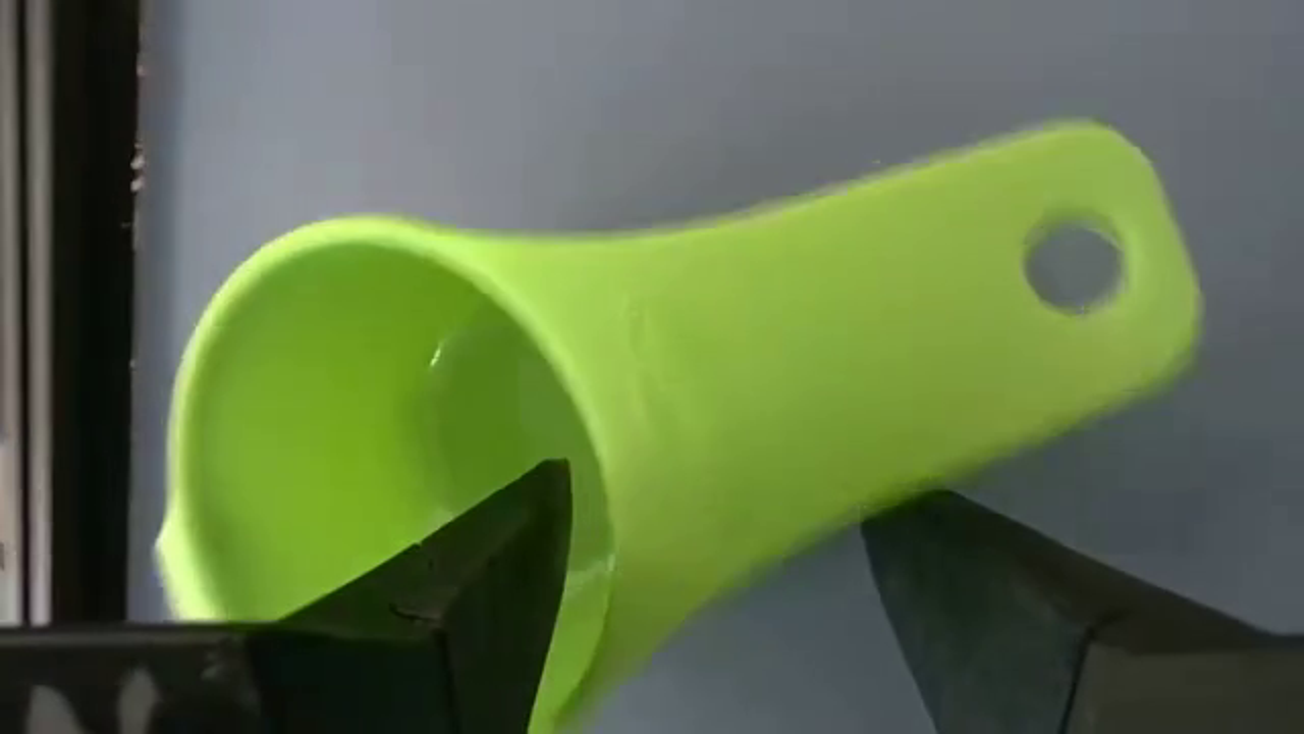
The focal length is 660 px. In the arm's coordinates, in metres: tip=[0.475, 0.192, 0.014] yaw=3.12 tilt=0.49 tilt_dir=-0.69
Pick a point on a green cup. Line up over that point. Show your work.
Green cup: pixel (673, 388)
Where the gripper would land: (718, 488)
Gap right in the image ≈ 0.008 m, ignoring height (the point only appears left of the landing spot because of the viewpoint)
Gap up in the image ≈ 0.019 m
Image right, in the arm's axes = (cos(yaw), sin(yaw)) = (cos(3.12), sin(3.12)) = (-1.000, 0.022)
Image up, in the arm's axes = (-sin(yaw), cos(yaw)) = (-0.022, -1.000)
Move = gap right × image right + gap up × image up = 0.008 × (-1.000, 0.022) + 0.019 × (-0.022, -1.000) = (-0.008, -0.019) m
New position = tip + move = (0.475, 0.192) + (-0.008, -0.019) = (0.467, 0.173) m
Distance to move = √((-0.008)² + (-0.019)²) = 0.021 m
Lined up to begin with (within 0.02 m)? 0.021 ≥ 0.02, so no
